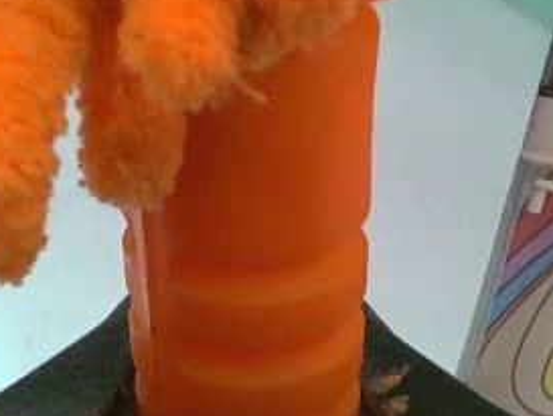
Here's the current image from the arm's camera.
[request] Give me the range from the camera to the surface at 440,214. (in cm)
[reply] I'd say 59.0 cm.
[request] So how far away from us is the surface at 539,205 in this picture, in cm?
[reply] Maybe 64.4 cm.
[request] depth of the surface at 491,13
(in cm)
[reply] Around 58.7 cm.
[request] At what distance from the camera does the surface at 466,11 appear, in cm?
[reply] Somewhere near 57.3 cm.
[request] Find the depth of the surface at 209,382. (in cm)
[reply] Its depth is about 8.1 cm.
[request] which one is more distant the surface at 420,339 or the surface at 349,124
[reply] The farther one is the surface at 420,339.
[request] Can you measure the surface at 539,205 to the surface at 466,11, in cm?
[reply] Around 17.2 cm, point to point.
